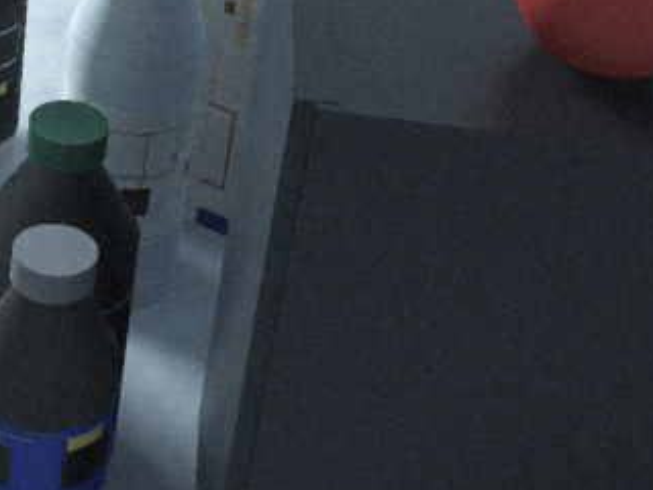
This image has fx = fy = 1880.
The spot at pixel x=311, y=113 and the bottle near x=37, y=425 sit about 20 centimeters from each other.
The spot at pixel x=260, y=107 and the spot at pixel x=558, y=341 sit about 15 centimeters from each other.
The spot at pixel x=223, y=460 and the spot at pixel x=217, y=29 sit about 29 centimeters from each other.
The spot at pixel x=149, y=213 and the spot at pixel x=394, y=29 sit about 30 centimeters from each other.
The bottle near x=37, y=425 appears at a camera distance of 70 centimeters.
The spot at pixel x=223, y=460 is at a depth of 68 centimeters.
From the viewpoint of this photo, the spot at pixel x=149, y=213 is 88 centimeters away.
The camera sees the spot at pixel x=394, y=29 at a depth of 60 centimeters.
